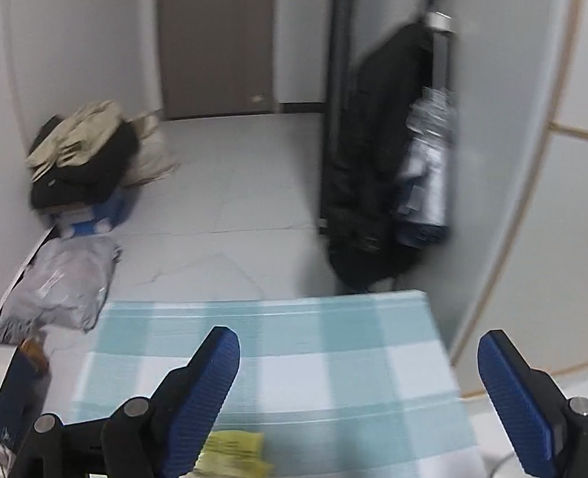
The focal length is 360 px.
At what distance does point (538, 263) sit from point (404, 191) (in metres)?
0.211

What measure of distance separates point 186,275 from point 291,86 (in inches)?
68.06

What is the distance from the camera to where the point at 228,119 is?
2.324 meters

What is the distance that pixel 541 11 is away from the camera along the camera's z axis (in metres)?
0.223

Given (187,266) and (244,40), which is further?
(244,40)

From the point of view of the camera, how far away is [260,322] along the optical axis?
0.421 meters

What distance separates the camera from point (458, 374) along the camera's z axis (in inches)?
21.49

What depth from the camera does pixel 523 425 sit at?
66 millimetres

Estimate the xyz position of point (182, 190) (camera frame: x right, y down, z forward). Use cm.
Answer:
(-50.8, -21.6, 154.9)

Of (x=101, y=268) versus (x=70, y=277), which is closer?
(x=70, y=277)

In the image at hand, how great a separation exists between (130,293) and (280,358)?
0.842 m

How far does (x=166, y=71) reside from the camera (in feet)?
7.299

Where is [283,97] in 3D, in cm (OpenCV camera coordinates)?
(-9.7, -99.4, 238.8)

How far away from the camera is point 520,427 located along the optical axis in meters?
0.067

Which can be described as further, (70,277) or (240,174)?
(240,174)

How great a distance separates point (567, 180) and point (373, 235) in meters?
0.297

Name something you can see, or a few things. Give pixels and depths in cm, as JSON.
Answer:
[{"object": "grey plastic bag", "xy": [63, 282], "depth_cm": 88.9}, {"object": "dark coat", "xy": [380, 172], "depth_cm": 50.3}, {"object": "teal checked cloth", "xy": [357, 426], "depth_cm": 30.9}]

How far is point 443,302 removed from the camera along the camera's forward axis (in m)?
0.516
